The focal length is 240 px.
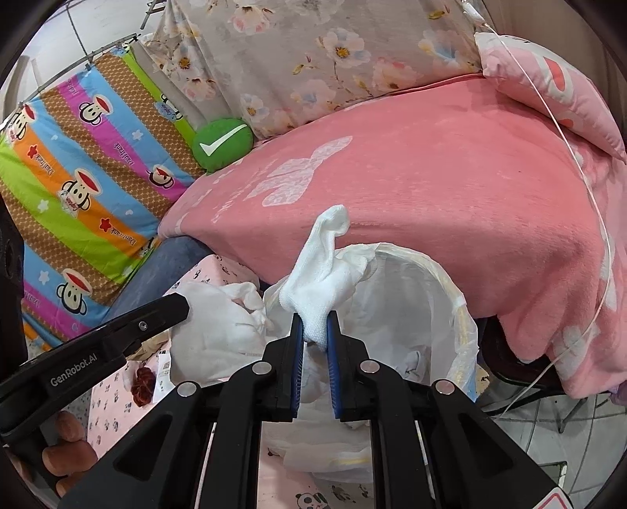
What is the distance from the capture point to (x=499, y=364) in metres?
0.337

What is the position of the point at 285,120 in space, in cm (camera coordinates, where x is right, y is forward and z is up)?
(-14.1, 100.6, 68.1)

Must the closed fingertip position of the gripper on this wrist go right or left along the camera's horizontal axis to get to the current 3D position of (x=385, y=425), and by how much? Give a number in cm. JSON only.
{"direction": "right", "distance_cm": 1.8}

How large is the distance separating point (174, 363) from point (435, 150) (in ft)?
1.362

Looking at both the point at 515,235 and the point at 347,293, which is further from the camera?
the point at 515,235

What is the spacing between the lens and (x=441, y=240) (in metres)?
0.251

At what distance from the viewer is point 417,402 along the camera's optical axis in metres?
0.066

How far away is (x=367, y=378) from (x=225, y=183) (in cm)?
91.0

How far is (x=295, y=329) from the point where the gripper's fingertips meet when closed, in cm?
3.0

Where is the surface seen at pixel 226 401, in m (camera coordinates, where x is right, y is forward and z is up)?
(-0.026, 0.061, -0.041)

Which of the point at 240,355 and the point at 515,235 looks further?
the point at 515,235

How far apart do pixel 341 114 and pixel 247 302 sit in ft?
2.668

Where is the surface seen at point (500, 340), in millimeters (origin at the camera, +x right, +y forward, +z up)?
(352, 345, -146)

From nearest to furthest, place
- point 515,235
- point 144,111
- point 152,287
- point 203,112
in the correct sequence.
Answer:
point 515,235
point 152,287
point 144,111
point 203,112

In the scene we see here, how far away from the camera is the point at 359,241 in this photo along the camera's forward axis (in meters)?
0.330

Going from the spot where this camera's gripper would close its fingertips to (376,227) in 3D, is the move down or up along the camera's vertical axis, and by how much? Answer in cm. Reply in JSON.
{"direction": "up", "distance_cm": 8.3}

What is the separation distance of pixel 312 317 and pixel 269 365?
1.53 inches

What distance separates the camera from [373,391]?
0.233ft

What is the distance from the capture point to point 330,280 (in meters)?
0.135

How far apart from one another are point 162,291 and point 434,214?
0.854 m

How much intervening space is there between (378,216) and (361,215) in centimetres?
2.5

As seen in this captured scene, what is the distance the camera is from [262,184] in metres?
0.580

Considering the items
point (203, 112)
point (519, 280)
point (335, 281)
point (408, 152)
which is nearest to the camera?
point (335, 281)

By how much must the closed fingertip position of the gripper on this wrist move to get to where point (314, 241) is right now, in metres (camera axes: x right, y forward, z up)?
(-0.001, 0.010, 0.049)

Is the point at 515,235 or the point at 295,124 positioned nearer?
the point at 515,235

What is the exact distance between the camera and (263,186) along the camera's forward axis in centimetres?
55.9

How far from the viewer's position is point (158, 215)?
102.4 cm
